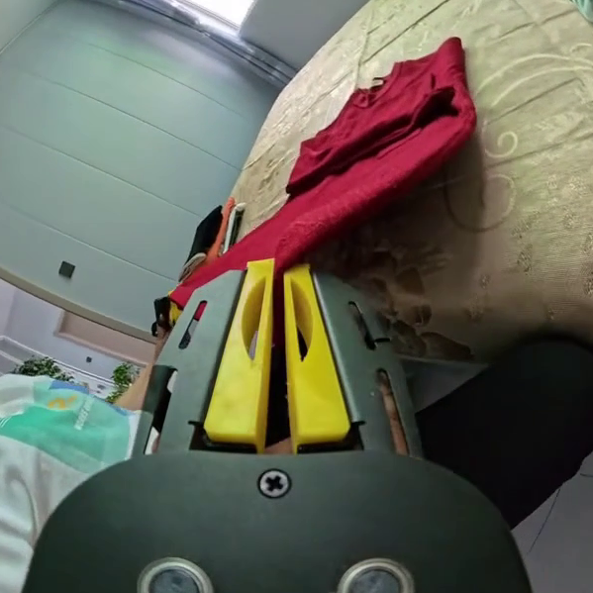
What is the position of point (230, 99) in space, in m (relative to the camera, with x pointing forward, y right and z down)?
(2.105, -0.600, -1.815)

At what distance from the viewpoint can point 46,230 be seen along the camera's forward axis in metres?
1.394

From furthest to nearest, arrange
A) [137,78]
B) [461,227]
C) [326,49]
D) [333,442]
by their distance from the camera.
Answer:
[137,78] → [326,49] → [461,227] → [333,442]

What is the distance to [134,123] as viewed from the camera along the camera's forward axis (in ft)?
5.511

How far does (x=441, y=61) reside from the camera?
347 millimetres

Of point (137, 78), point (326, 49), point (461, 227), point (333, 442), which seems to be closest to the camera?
point (333, 442)

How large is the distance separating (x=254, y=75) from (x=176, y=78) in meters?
0.809

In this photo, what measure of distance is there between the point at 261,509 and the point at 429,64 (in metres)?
0.645

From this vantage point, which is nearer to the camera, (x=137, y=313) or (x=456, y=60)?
(x=456, y=60)

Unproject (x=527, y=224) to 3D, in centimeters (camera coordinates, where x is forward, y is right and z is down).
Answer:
(22.7, 24.6, -7.1)

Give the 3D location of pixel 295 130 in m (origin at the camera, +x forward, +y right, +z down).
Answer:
(1.025, 0.002, -0.692)

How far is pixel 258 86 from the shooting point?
2241 mm

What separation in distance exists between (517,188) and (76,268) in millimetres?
2208

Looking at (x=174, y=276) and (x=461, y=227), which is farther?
(x=174, y=276)

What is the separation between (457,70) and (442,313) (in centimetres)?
40.8

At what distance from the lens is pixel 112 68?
1.508m

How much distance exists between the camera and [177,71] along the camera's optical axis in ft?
5.969

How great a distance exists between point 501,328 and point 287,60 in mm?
2854

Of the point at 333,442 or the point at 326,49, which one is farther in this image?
the point at 326,49

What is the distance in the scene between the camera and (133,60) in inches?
62.73

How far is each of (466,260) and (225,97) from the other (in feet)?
8.746

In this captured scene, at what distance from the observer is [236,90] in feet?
6.971

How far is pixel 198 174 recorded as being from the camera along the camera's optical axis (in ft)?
6.537
